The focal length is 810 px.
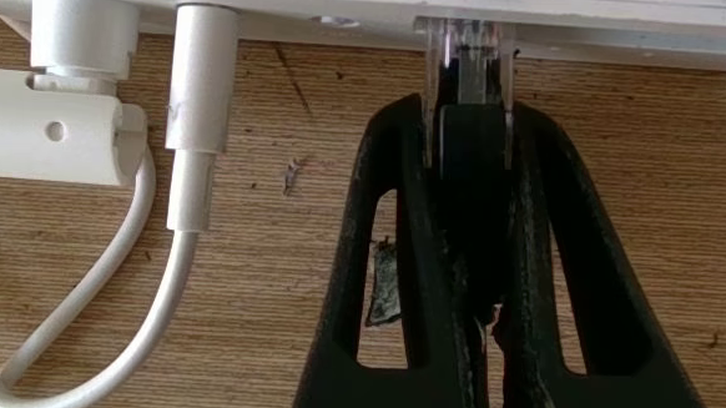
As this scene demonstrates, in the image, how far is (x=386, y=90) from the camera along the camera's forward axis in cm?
15.1

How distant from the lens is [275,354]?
0.502 ft

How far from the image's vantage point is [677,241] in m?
0.151

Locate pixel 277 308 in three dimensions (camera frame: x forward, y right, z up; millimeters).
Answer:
(153, -15, -19)

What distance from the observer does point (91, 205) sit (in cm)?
15.3

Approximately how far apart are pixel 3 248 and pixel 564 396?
0.369ft

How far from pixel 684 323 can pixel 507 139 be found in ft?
0.202

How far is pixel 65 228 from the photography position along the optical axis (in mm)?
153

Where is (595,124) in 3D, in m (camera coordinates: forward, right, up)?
(0.150, 0.044, 0.015)

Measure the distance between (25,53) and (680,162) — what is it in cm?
12.4

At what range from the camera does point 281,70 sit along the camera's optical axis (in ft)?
0.496

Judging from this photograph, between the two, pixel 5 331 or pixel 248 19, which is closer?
pixel 248 19

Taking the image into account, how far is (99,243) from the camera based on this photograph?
0.153m

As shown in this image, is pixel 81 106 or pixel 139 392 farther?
pixel 139 392

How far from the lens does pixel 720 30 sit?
112mm

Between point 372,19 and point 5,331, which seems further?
point 5,331

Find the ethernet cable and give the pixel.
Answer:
(467, 76)

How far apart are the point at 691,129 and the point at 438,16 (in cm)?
6.1
